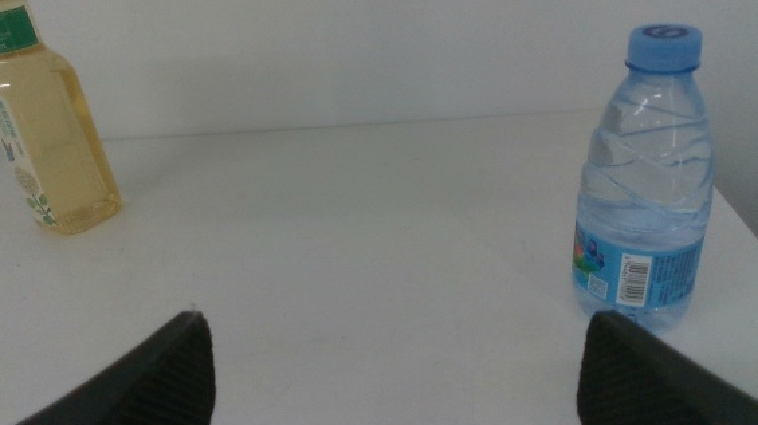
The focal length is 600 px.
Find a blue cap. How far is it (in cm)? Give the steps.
Position in the image: (664, 48)
Endpoints: (664, 24), (664, 73)
Apparent size = 73 - 24 = 49 px
Physical size ≈ 2.3 cm
Distance from the camera = focal length × physical size / apparent size = 600 × 2.3 / 49 = 28.2 cm
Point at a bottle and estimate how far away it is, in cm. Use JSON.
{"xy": [30, 90], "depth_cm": 43.9}
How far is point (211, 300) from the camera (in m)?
0.401
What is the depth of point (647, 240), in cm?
30.0
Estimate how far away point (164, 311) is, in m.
0.395
